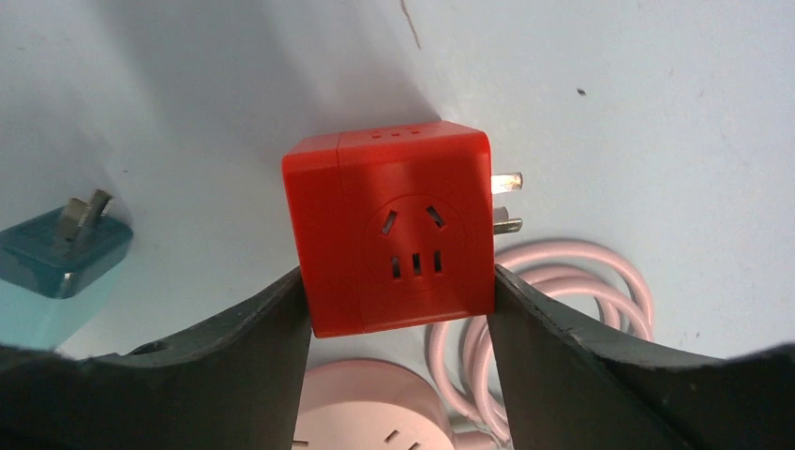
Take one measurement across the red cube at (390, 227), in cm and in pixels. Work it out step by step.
Real span ≈ 5.7 cm
Opposite edges: (295, 242), (492, 212)
Span in the image = √((492 - 295)² + (242 - 212)²) = 199 px
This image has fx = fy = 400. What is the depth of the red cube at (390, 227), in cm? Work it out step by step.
Depth = focal length · real span / span in the image = 400 · 5.7 / 199 = 11.5 cm
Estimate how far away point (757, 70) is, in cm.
17.8
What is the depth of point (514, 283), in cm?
12.0
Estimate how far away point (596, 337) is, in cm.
8.2
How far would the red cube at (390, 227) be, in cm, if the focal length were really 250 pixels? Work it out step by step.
Depth = focal length · real span / span in the image = 250 · 5.7 / 199 = 7.2 cm
